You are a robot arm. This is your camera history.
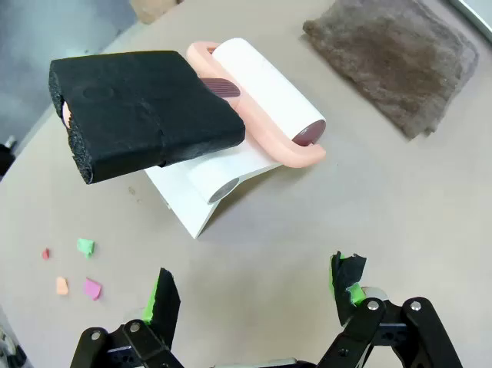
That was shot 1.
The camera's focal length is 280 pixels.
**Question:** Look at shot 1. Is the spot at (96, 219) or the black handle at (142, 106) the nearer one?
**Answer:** the black handle at (142, 106)

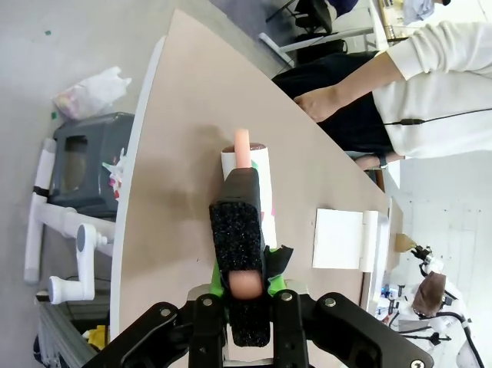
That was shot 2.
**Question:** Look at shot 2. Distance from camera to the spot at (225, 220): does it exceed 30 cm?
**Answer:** nope

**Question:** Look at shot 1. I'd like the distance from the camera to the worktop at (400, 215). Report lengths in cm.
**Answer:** 22.5 cm

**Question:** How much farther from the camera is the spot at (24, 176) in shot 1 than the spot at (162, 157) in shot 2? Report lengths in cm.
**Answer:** 6.5 cm

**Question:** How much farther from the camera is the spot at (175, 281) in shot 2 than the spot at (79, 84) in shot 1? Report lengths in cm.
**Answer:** 11.6 cm

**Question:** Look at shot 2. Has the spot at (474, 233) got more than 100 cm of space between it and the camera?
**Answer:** yep

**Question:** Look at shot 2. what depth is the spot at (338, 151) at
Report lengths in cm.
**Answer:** 55.3 cm

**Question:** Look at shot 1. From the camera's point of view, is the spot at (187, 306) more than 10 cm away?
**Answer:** yep

